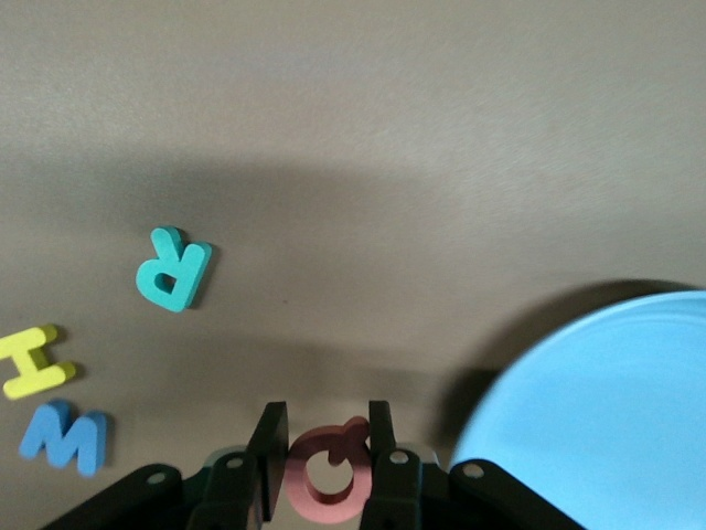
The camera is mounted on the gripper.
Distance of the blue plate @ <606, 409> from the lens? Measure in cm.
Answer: Approximately 20.0 cm
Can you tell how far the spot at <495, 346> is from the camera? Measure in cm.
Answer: Approximately 20.1 cm
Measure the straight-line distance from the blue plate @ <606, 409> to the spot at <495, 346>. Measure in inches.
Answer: Approximately 2.4 in
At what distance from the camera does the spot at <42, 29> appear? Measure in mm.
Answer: Approximately 178 mm
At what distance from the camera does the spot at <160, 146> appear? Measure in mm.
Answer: Approximately 187 mm
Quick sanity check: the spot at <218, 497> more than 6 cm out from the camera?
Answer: Yep
